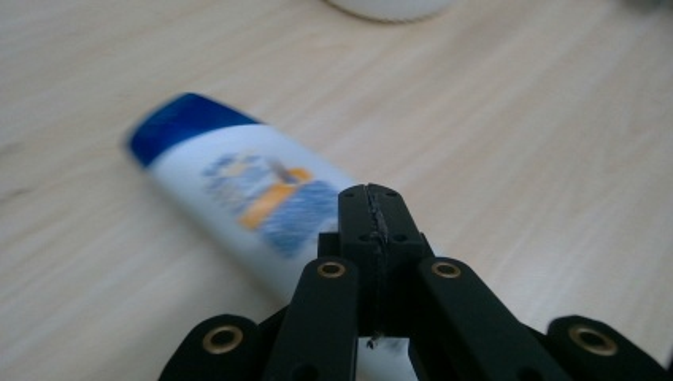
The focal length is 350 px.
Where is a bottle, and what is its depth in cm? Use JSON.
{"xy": [257, 188], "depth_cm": 14.1}
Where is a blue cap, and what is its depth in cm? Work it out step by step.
Location: (192, 115)
Edges: (129, 144), (227, 106)
Span in pixels = sqrt((227 - 129)**2 + (144 - 106)**2) = 105 px
Real span ~ 4.6 cm
Distance = focal length * real span / span in pixels = 350 * 4.6 / 105 = 15.3 cm
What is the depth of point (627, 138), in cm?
21.5
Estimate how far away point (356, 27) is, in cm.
22.6
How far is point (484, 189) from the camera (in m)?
0.187
